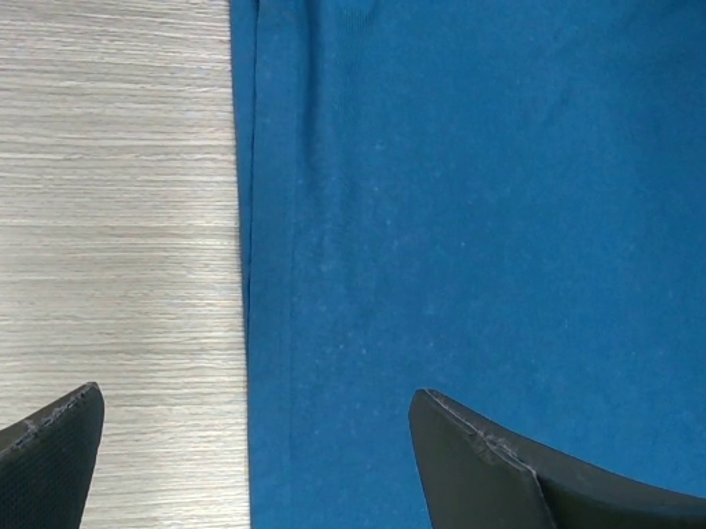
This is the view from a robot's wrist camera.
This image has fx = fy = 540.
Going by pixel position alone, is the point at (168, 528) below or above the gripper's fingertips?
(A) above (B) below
B
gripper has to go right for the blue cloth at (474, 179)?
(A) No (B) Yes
B
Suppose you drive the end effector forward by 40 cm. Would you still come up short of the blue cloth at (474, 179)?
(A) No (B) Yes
A
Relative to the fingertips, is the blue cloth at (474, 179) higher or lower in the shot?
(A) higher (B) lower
A
